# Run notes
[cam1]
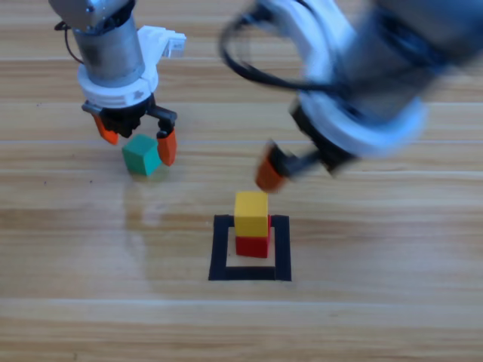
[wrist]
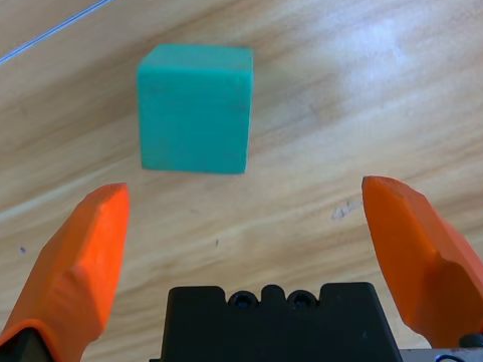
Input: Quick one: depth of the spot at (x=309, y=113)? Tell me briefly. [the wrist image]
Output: Roughly 0.181 m from the viewpoint.
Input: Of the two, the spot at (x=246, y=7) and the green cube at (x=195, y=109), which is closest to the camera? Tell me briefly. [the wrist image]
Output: I'd say the green cube at (x=195, y=109).
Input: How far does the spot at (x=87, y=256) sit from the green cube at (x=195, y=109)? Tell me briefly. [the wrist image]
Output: Best guess: 0.063 m.
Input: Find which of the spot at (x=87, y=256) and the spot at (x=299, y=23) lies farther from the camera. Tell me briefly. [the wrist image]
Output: It's the spot at (x=299, y=23).
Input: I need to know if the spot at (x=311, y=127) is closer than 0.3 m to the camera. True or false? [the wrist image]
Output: true
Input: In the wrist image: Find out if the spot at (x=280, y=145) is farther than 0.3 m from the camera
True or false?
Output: false
